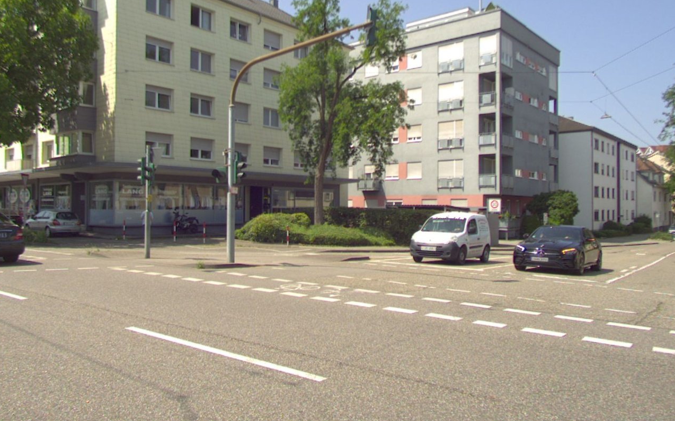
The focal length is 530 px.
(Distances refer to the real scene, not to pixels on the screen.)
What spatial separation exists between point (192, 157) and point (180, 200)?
11.0 ft

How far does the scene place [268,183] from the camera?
3614 centimetres

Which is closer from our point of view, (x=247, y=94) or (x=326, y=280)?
(x=326, y=280)

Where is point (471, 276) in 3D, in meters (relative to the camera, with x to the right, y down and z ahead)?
(3.95, 1.91, 16.33)

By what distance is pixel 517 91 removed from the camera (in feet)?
172

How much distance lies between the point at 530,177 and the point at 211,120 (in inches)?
1366

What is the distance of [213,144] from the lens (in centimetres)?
3454

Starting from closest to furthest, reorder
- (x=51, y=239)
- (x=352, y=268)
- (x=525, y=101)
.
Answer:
(x=352, y=268) < (x=51, y=239) < (x=525, y=101)

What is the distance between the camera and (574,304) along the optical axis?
10593 millimetres

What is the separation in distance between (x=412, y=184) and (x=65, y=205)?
33119 millimetres

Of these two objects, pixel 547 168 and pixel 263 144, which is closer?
pixel 263 144

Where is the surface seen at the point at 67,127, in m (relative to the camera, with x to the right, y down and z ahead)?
(-16.09, -4.78, 29.94)

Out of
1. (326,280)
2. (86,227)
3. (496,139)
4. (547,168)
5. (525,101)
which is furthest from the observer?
(547,168)

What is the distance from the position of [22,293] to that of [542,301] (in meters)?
10.2

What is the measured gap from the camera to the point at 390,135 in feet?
95.9

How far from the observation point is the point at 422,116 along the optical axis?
2106 inches

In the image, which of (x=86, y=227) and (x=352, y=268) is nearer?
(x=352, y=268)

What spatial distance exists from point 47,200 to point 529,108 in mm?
45127

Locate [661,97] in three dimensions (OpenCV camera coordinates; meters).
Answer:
(23.61, -8.13, 41.29)

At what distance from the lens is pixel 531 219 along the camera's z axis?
5722 cm

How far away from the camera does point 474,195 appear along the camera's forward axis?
50.2 meters

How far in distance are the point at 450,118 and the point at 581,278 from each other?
37111 mm

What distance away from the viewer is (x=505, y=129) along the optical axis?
170 ft
